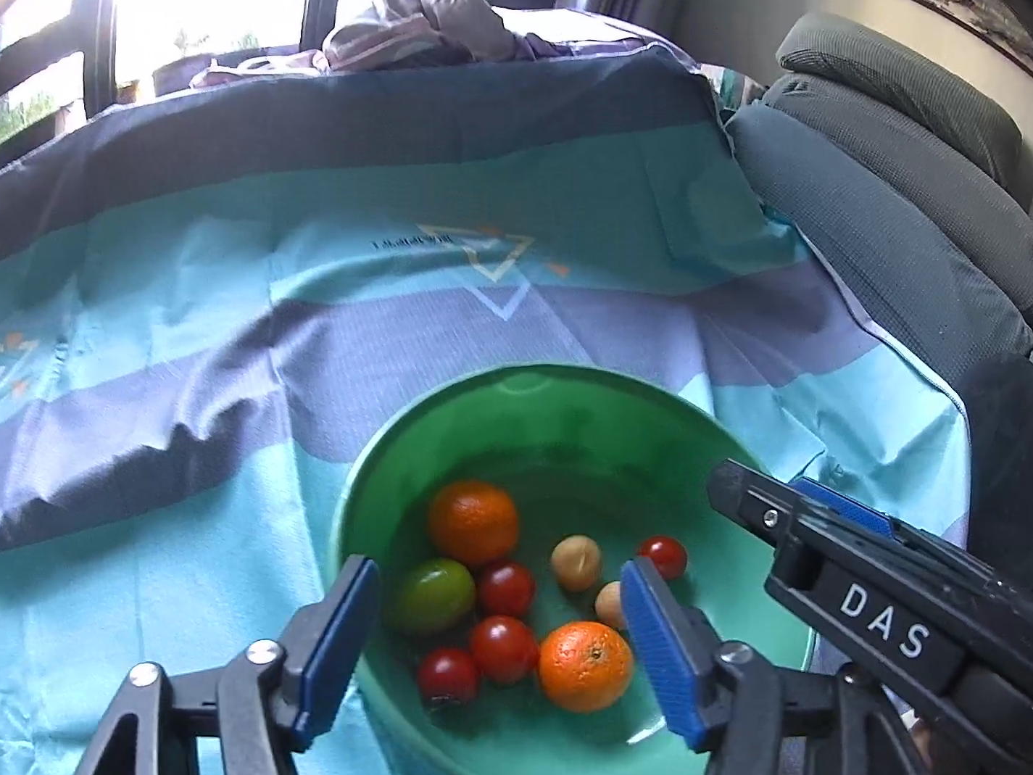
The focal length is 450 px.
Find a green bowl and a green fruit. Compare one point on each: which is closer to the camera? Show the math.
Green bowl: at (594, 452), depth ≈ 26.0 cm
Green fruit: at (437, 593), depth ≈ 19.0 cm
Compare the depths: 19.0 < 26.0
Closer to the camera: green fruit
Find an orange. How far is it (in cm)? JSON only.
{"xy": [586, 662], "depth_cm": 16.9}
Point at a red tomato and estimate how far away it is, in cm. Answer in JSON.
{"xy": [505, 652], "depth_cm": 17.6}
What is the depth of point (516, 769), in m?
0.15
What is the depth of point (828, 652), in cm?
22.8
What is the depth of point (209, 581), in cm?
19.4
